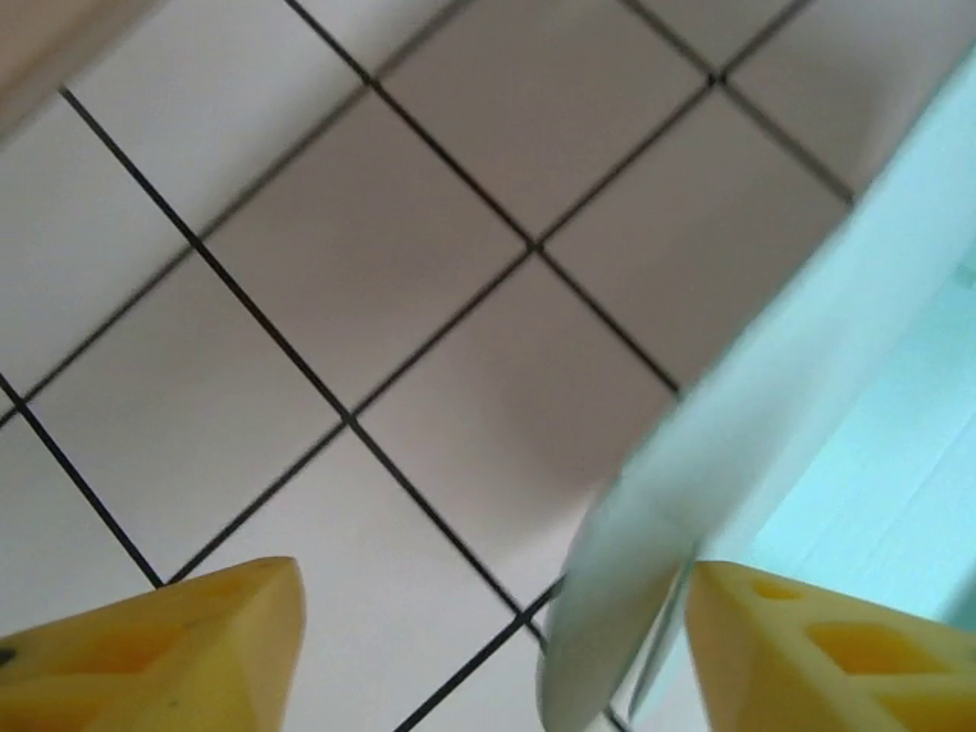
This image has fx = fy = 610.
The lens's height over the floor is 232 mm.
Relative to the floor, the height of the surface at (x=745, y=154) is 0 mm.
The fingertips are 135 mm off the floor.
